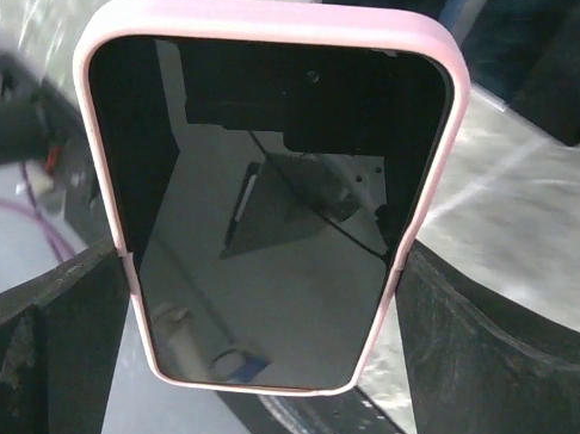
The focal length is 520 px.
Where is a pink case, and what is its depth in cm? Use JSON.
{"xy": [270, 17], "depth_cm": 9.2}
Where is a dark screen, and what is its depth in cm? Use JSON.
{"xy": [270, 196], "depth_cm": 12.0}
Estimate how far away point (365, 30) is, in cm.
9.2
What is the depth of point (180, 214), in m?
0.124
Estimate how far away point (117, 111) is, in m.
0.102
